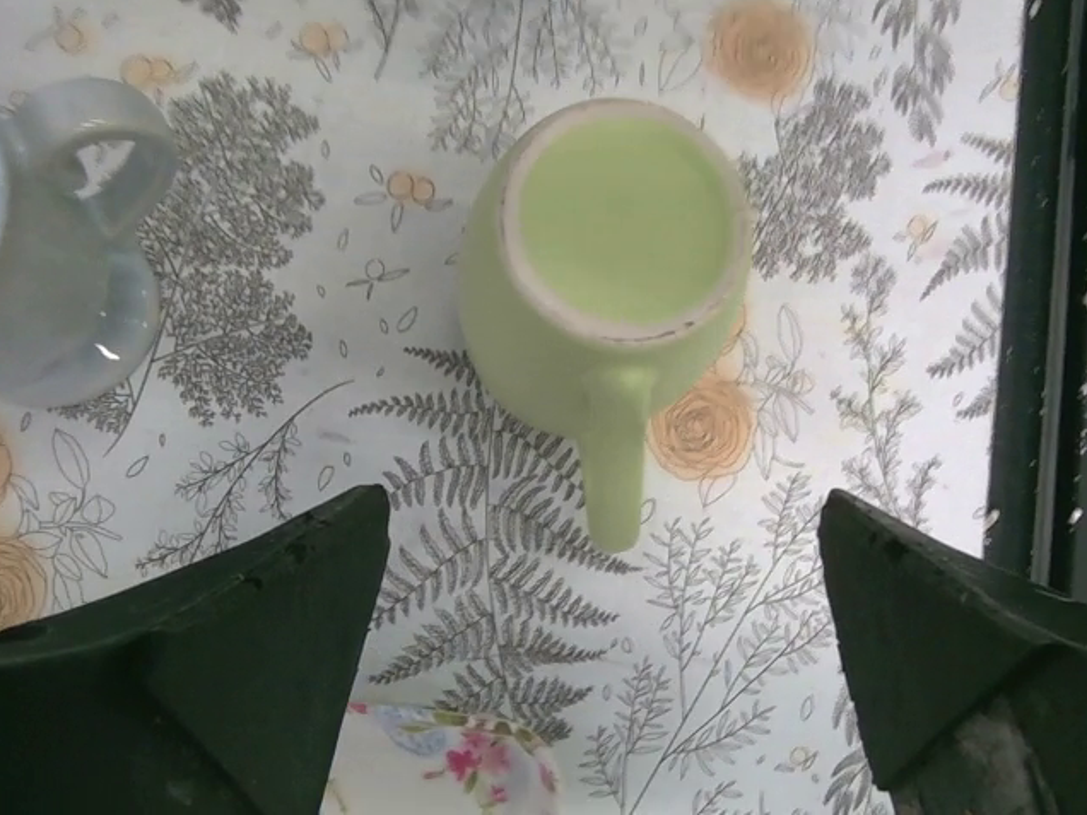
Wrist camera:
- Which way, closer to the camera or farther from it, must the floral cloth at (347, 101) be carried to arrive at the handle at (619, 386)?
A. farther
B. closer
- B.
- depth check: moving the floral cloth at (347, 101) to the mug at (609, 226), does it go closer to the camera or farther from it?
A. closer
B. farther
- A.
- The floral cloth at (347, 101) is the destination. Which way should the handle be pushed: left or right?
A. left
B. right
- A.
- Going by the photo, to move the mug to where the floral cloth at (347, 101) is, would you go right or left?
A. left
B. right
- A.
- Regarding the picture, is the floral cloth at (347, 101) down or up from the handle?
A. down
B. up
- B.
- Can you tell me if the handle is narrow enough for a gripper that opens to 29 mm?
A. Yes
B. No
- A.
